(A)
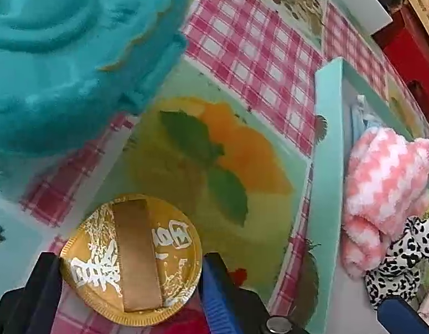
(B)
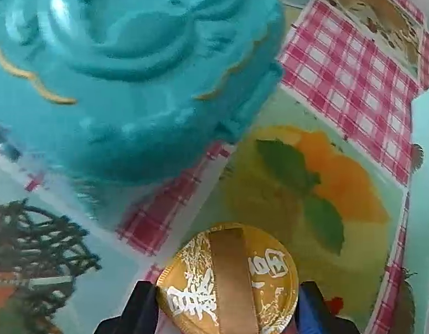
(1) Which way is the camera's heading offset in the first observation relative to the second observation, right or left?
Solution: right
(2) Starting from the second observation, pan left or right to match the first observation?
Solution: right
